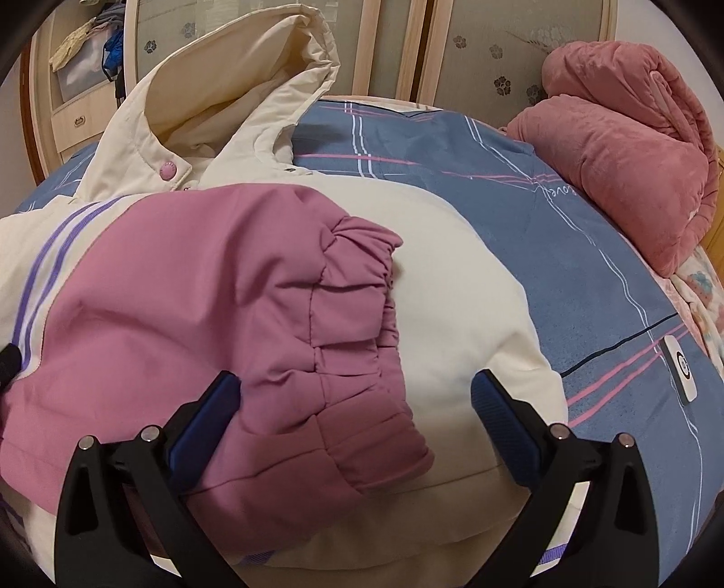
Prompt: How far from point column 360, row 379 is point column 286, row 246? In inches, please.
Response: 2.3

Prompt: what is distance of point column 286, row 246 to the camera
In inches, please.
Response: 4.1

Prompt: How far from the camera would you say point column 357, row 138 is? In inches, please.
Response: 16.5

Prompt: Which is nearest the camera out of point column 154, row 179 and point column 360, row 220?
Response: point column 360, row 220

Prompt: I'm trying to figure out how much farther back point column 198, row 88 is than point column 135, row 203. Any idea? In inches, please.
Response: 3.2

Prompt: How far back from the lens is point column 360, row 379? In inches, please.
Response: 3.8

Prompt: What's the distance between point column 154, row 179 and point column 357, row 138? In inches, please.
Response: 13.7

